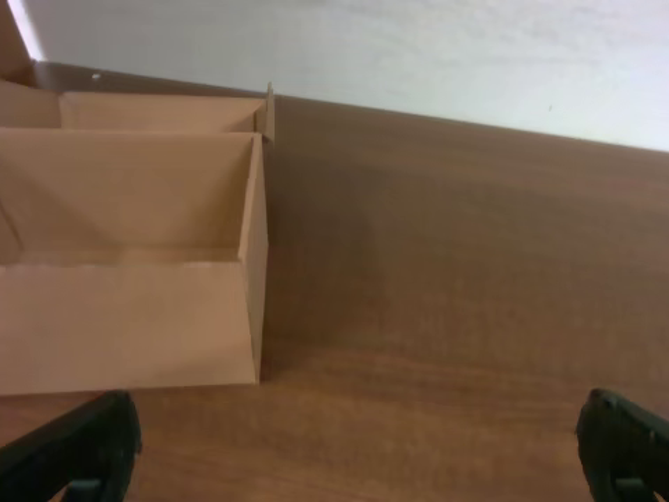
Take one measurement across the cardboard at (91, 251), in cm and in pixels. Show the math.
Actual size: about 16.5 cm
Edge pixels: (91, 130), (91, 389)
Apparent size = 389 - 130 = 259 px
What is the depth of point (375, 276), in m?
0.357
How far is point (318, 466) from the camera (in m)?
0.241
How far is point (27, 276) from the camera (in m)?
0.204
